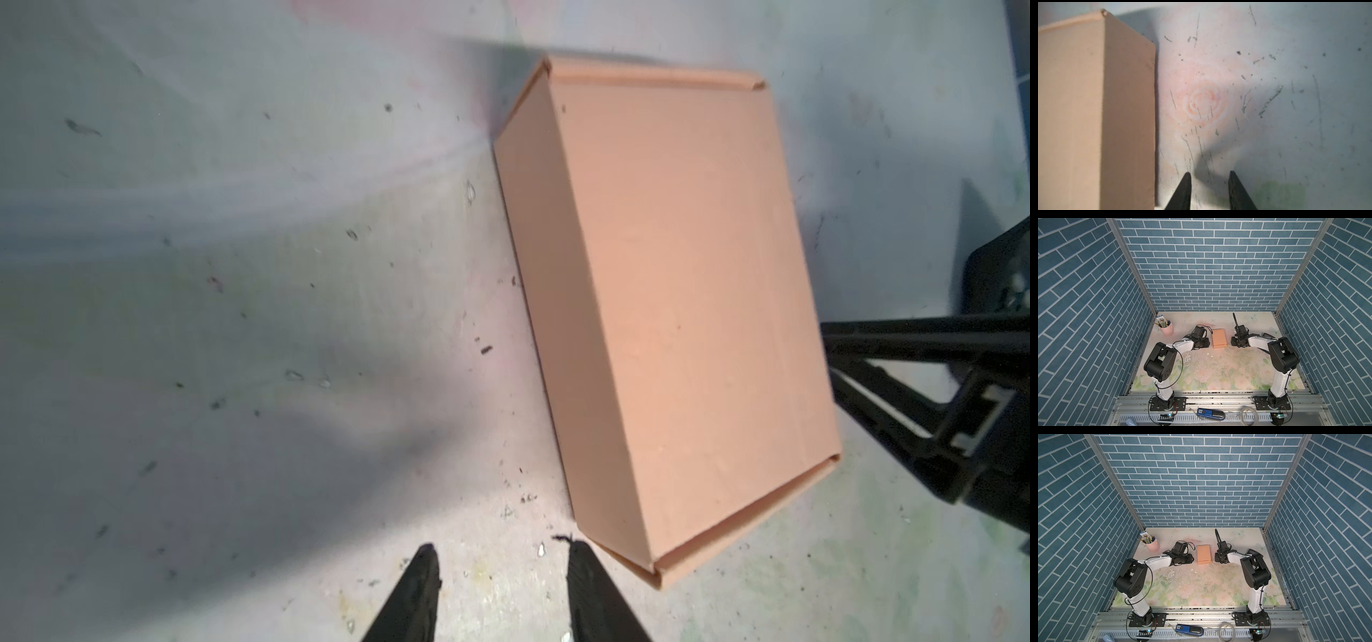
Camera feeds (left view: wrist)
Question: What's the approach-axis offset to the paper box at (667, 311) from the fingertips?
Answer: 5.0 centimetres

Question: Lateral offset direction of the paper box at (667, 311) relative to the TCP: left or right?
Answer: right

